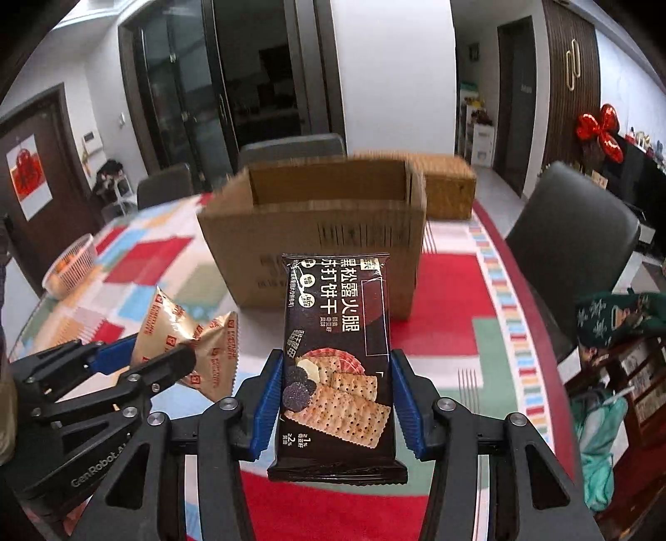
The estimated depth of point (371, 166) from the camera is 0.309 meters.
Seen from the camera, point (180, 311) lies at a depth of 0.136 meters.
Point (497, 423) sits 0.063 meters from the camera.
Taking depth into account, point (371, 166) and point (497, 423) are 0.319 meters apart.
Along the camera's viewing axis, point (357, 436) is 0.088 meters out.
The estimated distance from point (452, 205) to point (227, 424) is 0.489 meters.
